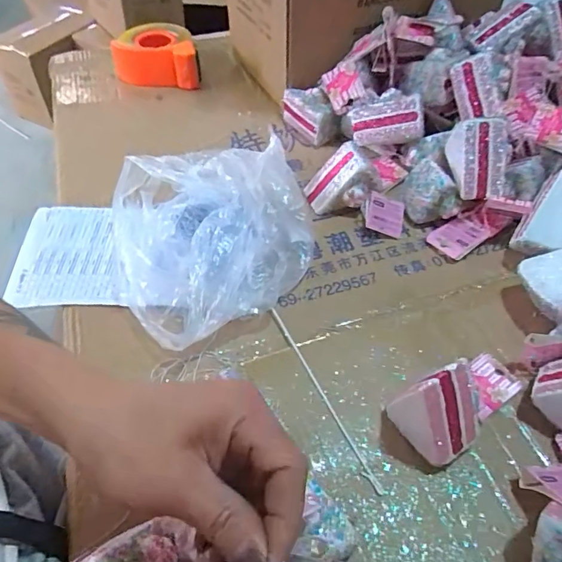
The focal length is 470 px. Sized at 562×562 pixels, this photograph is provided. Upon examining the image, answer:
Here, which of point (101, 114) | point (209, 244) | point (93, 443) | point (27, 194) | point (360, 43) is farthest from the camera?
point (27, 194)

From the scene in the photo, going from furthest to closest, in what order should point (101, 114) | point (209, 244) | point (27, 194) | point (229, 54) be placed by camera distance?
point (27, 194)
point (229, 54)
point (101, 114)
point (209, 244)

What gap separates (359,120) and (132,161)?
0.298 meters

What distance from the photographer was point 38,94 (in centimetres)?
178.3

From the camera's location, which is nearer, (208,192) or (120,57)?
(208,192)

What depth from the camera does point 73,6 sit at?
1.875 m

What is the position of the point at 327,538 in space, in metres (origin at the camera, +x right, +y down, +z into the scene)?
(0.032, 0.173, 0.316)

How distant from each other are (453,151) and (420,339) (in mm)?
243

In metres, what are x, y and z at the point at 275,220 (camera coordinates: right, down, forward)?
(-0.006, -0.065, 0.509)

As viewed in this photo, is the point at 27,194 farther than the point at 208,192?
Yes

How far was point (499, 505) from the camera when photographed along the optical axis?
379 mm

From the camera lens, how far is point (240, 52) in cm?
81.6

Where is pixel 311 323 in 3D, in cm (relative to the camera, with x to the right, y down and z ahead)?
(3.2, 4.4, 48.7)

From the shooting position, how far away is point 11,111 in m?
1.929

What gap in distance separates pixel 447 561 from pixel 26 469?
35.3 cm

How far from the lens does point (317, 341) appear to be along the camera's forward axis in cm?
47.5

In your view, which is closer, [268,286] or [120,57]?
[268,286]

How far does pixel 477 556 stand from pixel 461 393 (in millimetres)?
123

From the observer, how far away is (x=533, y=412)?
0.419 m

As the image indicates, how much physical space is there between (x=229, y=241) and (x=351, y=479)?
0.241m

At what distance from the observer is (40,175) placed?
1958mm

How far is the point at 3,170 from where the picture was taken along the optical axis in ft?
6.456

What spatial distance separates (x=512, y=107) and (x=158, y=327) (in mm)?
480
